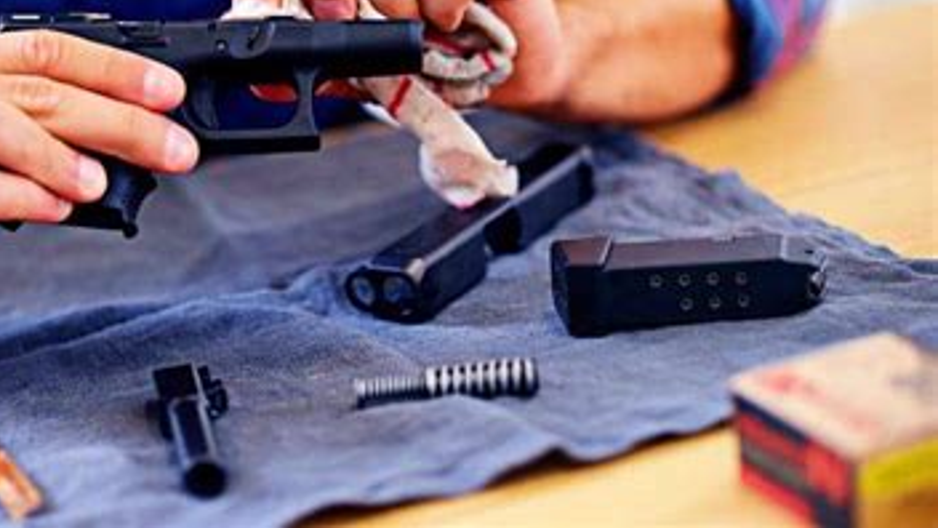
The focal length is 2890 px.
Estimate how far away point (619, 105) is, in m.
1.46
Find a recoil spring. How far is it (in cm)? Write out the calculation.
Pixel: (454, 382)
Edges: (355, 393), (536, 374)
Size in pixels = sqrt((536 - 355)^2 + (393 - 374)^2) = 182 px
Physical size: about 7.0 cm
Depth = focal length * physical size / size in pixels = 2890 * 7.0 / 182 = 111.2 cm
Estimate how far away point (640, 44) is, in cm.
149.9
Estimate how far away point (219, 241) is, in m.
1.37
